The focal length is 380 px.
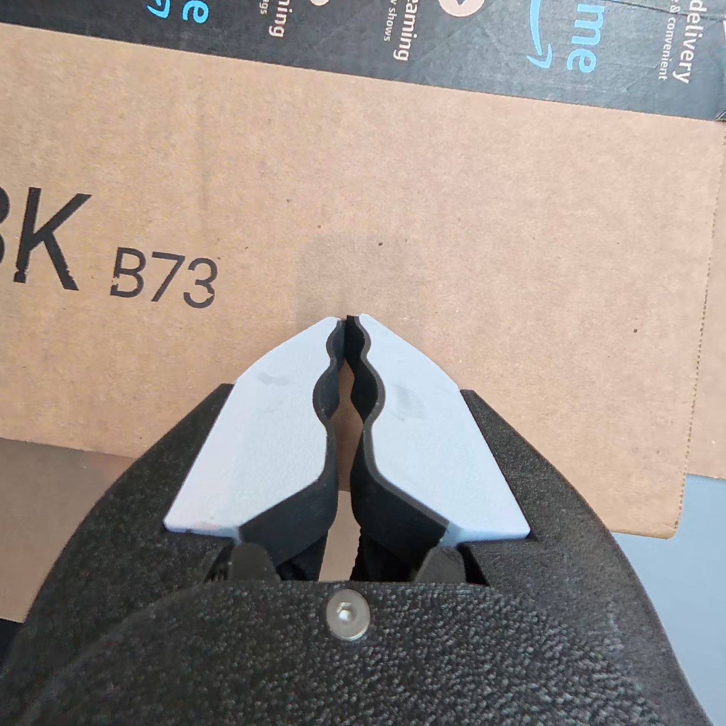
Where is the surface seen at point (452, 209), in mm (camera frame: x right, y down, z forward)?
(34, -60, 146)

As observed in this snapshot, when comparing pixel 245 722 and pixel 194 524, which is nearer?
pixel 245 722

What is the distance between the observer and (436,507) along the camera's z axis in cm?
6.9

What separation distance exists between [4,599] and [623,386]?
0.417 meters

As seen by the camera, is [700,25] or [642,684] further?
[700,25]

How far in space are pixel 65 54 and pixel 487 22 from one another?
16.8cm

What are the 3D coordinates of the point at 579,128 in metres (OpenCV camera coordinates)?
(0.083, -0.091, 0.145)

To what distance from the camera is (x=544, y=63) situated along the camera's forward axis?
0.475 feet

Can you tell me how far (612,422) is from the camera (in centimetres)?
14.6

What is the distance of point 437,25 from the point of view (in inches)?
5.67

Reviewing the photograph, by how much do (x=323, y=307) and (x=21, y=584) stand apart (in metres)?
0.324

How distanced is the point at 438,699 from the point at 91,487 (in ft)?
1.012

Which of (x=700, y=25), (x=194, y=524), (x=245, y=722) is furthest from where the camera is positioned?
(x=700, y=25)

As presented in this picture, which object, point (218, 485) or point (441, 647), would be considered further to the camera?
point (218, 485)

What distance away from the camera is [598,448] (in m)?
0.146

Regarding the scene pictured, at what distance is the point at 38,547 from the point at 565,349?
36.6 cm

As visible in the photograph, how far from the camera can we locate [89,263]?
5.65 inches

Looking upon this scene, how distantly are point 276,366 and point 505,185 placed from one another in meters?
0.114

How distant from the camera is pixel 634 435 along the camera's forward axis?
5.73 inches

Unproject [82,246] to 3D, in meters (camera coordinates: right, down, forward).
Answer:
(-0.111, -0.047, 0.143)

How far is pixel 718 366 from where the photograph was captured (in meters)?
0.265

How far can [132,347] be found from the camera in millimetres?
144

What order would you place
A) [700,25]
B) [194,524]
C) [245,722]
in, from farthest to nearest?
[700,25], [194,524], [245,722]
